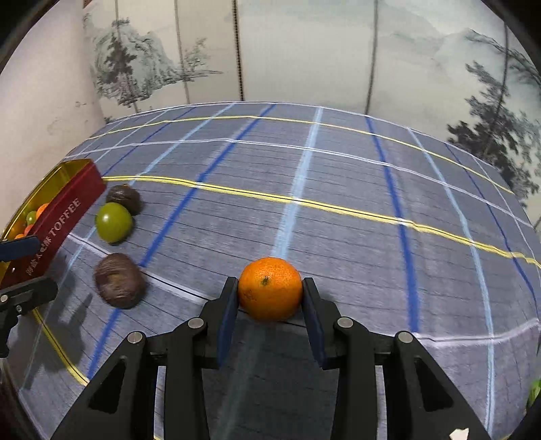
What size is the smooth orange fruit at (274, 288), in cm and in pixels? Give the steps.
Physical size ≈ 3.5 cm
Edge pixels: (237, 288), (302, 288)
Size in pixels = 302 - 237 = 65 px
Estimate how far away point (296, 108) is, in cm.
38.8
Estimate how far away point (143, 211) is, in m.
0.19
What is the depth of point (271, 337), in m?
0.11
